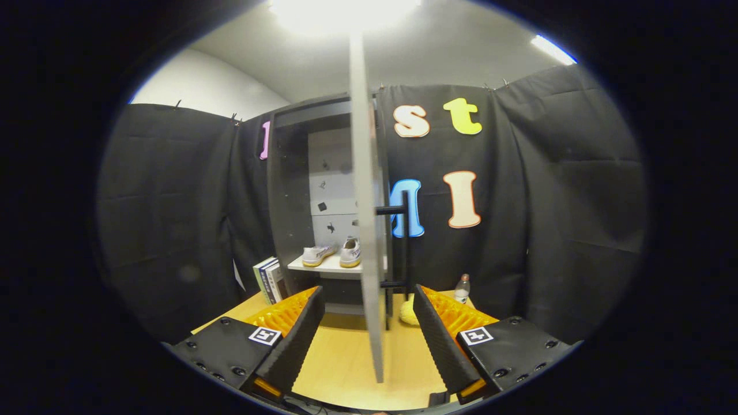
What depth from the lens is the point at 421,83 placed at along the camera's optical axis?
2.591 feet

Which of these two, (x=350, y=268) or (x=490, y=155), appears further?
(x=490, y=155)

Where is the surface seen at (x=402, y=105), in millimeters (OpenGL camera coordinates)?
(149, 653, -817)

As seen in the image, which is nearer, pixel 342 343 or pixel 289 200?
pixel 342 343

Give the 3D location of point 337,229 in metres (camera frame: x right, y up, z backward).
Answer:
(-0.161, -0.074, -0.826)

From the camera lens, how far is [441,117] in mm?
796

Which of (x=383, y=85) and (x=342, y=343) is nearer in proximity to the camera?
(x=342, y=343)

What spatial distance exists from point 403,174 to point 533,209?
0.673 metres

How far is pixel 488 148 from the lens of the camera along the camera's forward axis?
76.1 cm

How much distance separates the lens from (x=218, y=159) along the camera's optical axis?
0.800m

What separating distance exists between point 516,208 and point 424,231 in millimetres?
490

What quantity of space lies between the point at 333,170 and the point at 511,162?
0.863m

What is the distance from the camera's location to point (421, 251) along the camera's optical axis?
2.810ft

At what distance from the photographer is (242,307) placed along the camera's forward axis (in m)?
0.663

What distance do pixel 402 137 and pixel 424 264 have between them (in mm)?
706

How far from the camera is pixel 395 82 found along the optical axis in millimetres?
816

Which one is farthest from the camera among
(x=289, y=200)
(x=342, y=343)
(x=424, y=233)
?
(x=424, y=233)

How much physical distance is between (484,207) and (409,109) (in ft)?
2.201

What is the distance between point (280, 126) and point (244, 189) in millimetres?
622

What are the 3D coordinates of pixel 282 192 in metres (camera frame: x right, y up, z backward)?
(-0.318, 0.089, -0.598)

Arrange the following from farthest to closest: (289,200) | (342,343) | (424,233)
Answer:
(424,233), (289,200), (342,343)

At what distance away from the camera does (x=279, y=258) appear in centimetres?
55.8

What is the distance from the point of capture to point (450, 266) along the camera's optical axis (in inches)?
33.04
